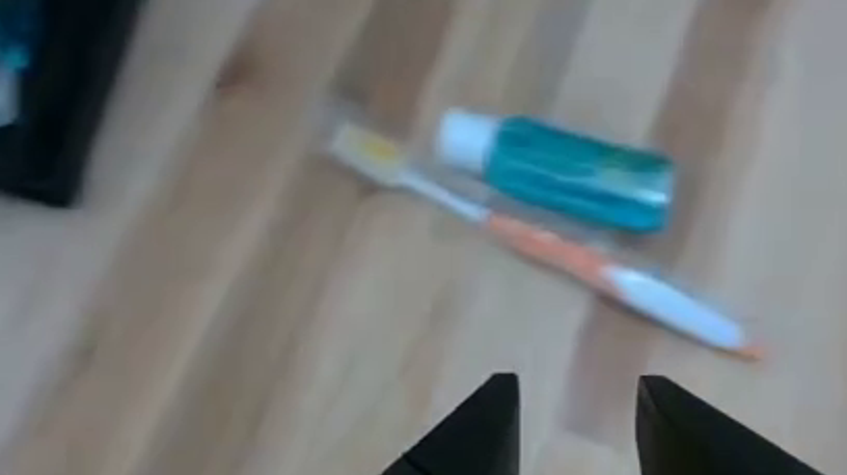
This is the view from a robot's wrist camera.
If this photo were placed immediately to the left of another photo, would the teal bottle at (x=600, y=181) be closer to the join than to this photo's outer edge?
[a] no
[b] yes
[b]

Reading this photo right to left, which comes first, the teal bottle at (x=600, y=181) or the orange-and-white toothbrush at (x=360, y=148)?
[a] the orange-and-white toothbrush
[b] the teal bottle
[b]

